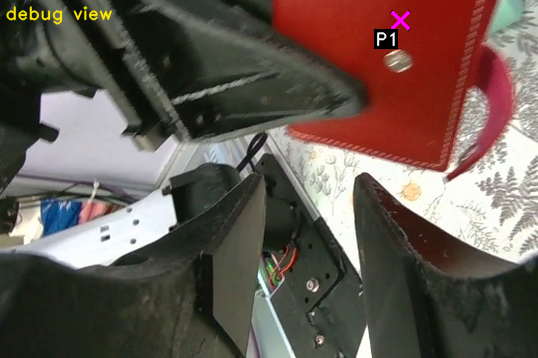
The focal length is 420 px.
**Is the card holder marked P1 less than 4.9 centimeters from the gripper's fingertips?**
No

